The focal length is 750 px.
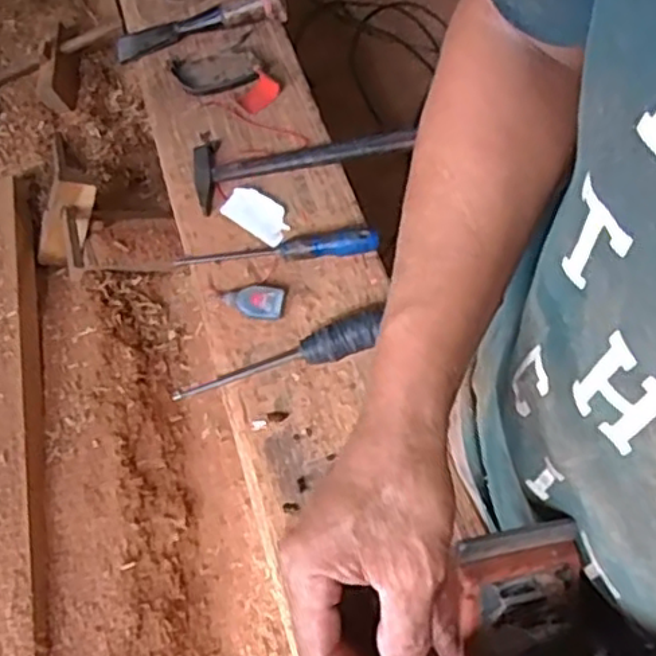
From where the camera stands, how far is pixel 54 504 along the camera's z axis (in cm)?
86.0

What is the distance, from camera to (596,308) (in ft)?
1.111

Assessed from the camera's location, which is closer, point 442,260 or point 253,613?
point 442,260

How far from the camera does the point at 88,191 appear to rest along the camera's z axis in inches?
37.75

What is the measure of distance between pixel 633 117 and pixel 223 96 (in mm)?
716

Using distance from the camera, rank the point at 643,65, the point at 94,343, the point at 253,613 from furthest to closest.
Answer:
the point at 94,343
the point at 253,613
the point at 643,65

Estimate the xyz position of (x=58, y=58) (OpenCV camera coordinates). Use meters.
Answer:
(-0.429, -0.429, 1.127)

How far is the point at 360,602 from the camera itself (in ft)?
1.267

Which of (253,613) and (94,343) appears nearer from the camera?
(253,613)

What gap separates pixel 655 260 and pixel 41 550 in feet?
2.479

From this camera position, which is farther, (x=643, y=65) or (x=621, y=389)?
(x=621, y=389)

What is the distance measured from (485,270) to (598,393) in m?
0.088

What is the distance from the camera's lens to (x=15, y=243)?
3.156 ft

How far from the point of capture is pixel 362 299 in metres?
0.792

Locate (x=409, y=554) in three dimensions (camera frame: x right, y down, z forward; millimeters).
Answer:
(36, 104, 370)

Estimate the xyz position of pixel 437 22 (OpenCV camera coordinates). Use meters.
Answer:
(0.273, -0.780, 1.857)

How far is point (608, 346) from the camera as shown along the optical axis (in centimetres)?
33.0

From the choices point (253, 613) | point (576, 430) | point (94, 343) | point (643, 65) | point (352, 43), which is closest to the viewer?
point (643, 65)

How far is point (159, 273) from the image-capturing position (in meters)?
1.048

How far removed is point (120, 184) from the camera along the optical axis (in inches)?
43.00

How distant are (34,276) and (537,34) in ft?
2.524

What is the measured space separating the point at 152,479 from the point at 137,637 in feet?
0.551

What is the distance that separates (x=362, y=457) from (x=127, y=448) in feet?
1.897
